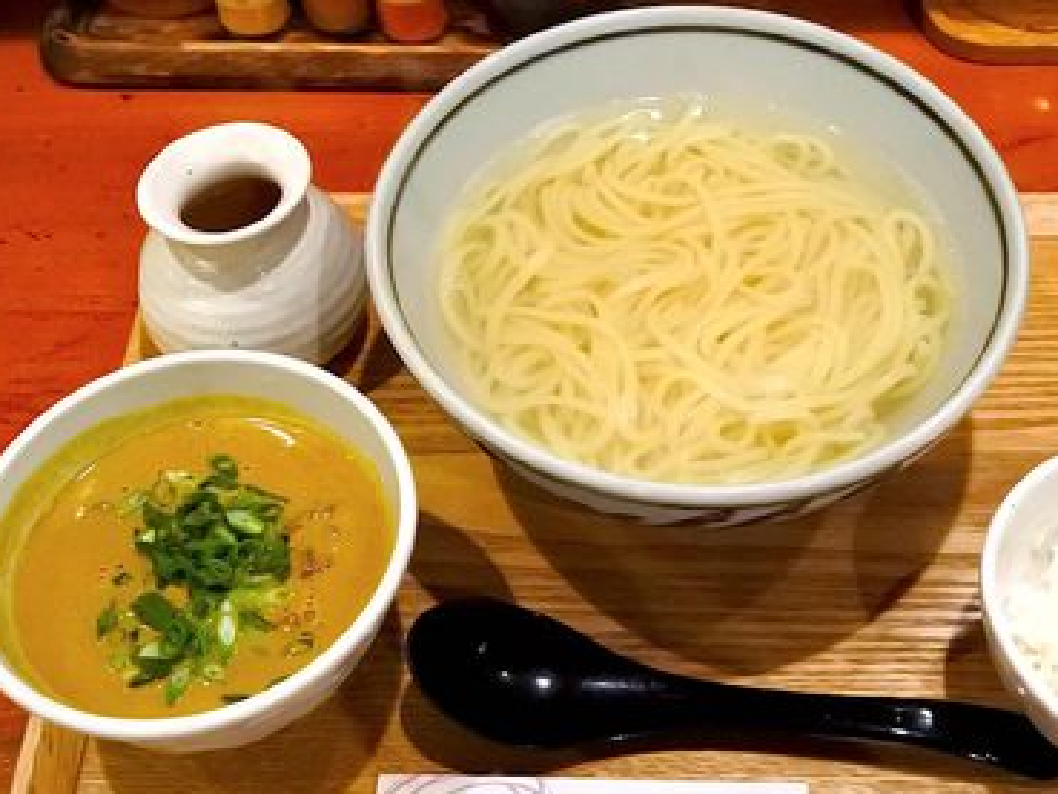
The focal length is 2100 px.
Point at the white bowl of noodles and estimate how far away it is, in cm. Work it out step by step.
Pixel: (701, 259)
Endpoints: (368, 242), (1027, 282)
Span in the image = √((1027 − 368)² + (282 − 242)²) = 660 px
True span ≈ 19.6 cm
Depth = focal length × true span ÷ span in the image = 2100 × 19.6 ÷ 660 = 62.4 cm
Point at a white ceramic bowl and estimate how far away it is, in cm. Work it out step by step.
Pixel: (741, 81)
Endpoints: (379, 190), (1022, 242)
Span in the image = √((1022 − 379)² + (242 − 190)²) = 645 px
True span ≈ 19.0 cm
Depth = focal length × true span ÷ span in the image = 2100 × 19.0 ÷ 645 = 61.9 cm
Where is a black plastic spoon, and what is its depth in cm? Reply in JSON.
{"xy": [637, 697], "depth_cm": 55.8}
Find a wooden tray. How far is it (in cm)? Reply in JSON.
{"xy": [288, 50], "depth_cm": 78.0}
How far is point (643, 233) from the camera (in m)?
0.646
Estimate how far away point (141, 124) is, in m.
0.775
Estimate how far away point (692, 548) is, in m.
0.598
